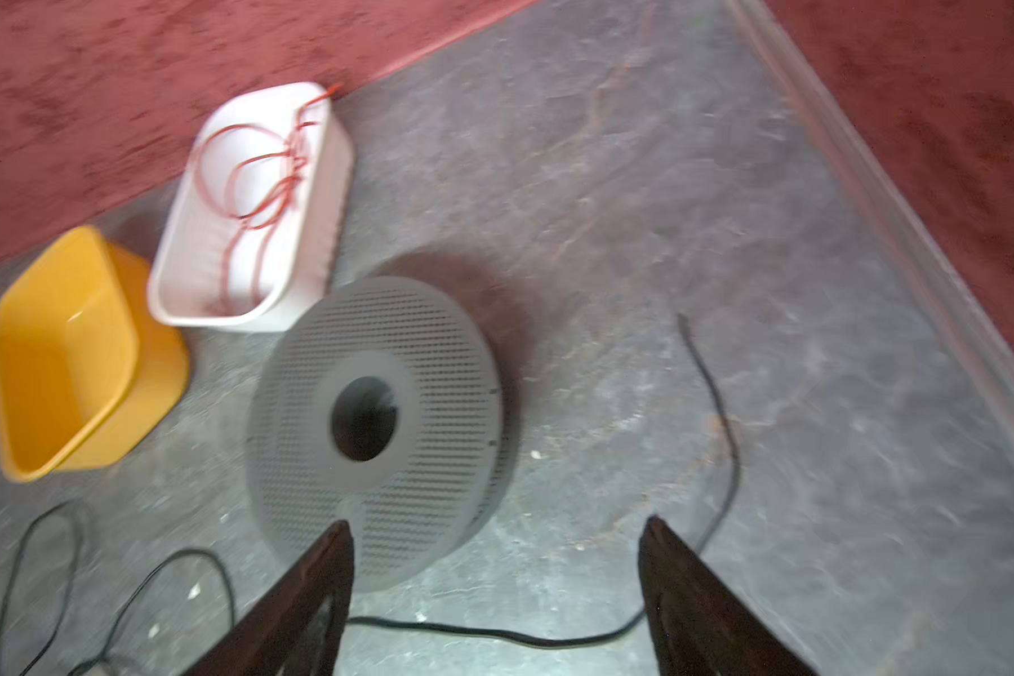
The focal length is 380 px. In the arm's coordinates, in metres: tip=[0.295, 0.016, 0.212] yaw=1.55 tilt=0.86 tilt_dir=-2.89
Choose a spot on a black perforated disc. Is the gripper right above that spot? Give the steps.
Black perforated disc: pixel (375, 414)
Where the gripper would land: (569, 500)
Gap right in the picture ≈ -0.139 m
Gap up in the picture ≈ 0.058 m
Picture right, in the arm's axes = (cos(yaw), sin(yaw)) = (cos(1.55), sin(1.55)) = (0.021, 1.000)
Picture up, in the arm's axes = (-sin(yaw), cos(yaw)) = (-1.000, 0.021)
Move = gap right × picture right + gap up × picture up = -0.139 × (0.021, 1.000) + 0.058 × (-1.000, 0.021) = (-0.061, -0.138) m
Goal = tip + move = (0.295, 0.016) + (-0.061, -0.138) = (0.234, -0.122) m
Distance to move = √((-0.061)² + (-0.138)²) = 0.151 m
Lined up (within 0.02 m)? 0.151 ≥ 0.02, so no
